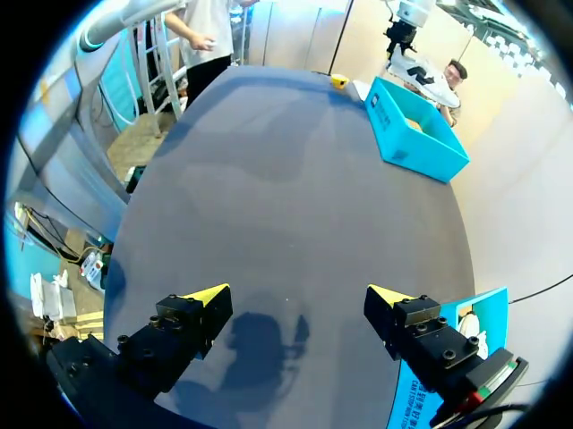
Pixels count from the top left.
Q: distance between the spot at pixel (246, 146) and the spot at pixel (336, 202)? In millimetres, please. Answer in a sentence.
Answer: Measured point to point, the spot at pixel (246, 146) and the spot at pixel (336, 202) are 257 mm apart.
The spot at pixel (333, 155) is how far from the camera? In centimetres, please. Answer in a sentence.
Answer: The distance between the lens and the spot at pixel (333, 155) is 46.4 cm.
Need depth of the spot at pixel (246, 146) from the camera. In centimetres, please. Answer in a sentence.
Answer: The distance between the lens and the spot at pixel (246, 146) is 43.1 cm.
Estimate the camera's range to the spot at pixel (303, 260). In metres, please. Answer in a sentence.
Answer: In this image, the depth of the spot at pixel (303, 260) is roughly 0.334 m.
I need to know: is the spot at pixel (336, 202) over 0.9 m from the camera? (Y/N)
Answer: N
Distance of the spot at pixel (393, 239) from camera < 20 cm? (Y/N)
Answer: N
